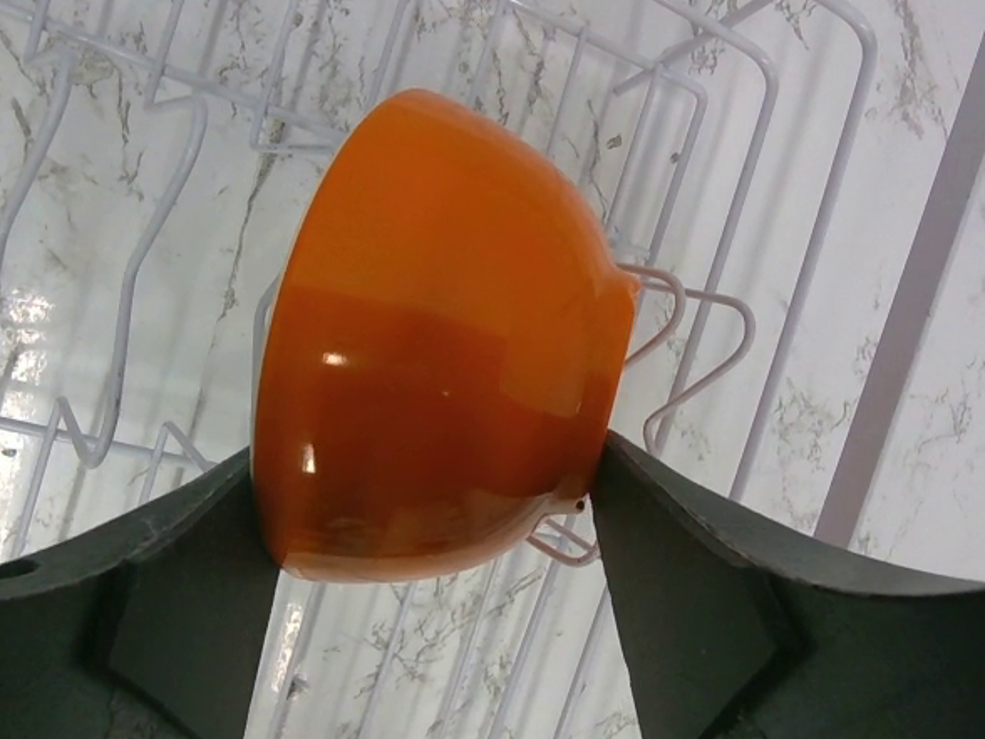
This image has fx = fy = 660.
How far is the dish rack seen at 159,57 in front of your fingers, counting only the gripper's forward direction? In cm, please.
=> 12.2 centimetres
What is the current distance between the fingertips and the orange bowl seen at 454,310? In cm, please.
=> 4.7 centimetres
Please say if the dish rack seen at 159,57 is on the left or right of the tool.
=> left
